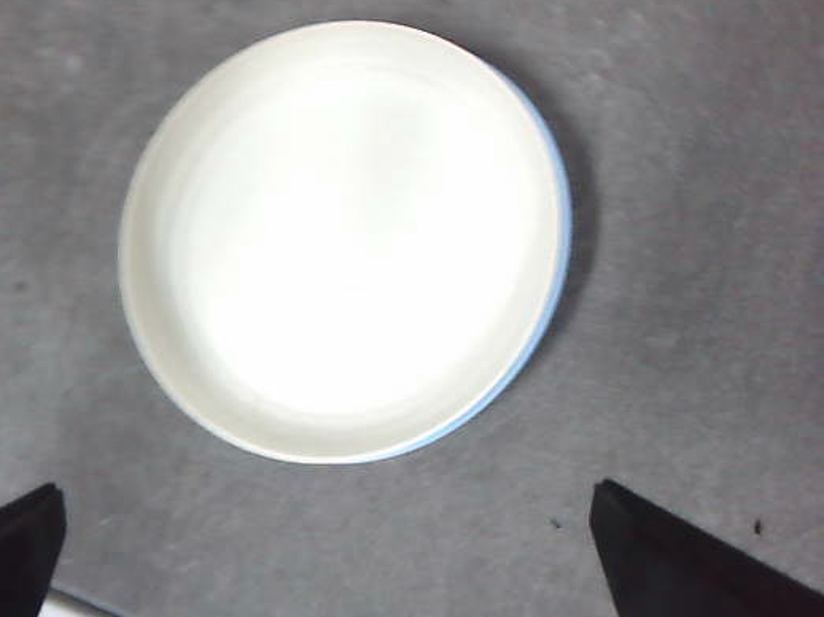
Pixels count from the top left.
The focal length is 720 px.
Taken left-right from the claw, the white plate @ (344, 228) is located 0.008 meters to the right.
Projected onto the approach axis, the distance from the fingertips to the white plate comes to 0.239 meters.
